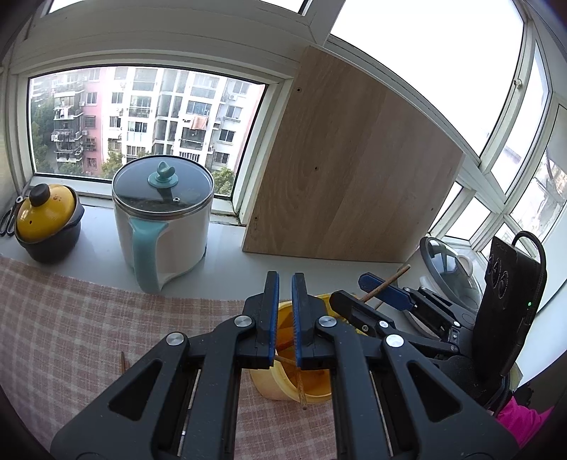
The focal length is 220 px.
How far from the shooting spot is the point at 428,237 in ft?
1.646

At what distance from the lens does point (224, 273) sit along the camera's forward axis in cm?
38.9

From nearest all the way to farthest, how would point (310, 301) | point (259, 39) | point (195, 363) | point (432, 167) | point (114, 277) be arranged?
point (195, 363) < point (310, 301) < point (259, 39) < point (114, 277) < point (432, 167)

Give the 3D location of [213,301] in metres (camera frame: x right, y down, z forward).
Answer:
(-0.118, 0.129, 0.332)

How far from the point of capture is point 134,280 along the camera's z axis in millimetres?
298

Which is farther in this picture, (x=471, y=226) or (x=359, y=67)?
(x=471, y=226)

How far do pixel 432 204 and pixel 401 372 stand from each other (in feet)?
2.051

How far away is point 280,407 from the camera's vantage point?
0.230m

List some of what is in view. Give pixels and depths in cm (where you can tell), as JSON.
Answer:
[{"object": "yellow-lidded clay pot", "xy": [46, 223]}, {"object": "white electric pot", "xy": [163, 219], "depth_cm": 24.4}]

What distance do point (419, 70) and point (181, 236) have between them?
2.158 feet

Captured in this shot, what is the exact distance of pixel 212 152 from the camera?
44.7cm

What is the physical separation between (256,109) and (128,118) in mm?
278

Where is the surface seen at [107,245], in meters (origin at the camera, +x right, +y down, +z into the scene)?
(-0.340, 0.042, 0.315)

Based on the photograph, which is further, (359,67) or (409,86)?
(409,86)

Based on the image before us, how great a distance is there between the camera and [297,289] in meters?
0.102

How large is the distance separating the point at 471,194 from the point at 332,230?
772 millimetres

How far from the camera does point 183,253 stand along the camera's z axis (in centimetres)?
30.5

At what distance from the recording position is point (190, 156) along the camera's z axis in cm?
44.0
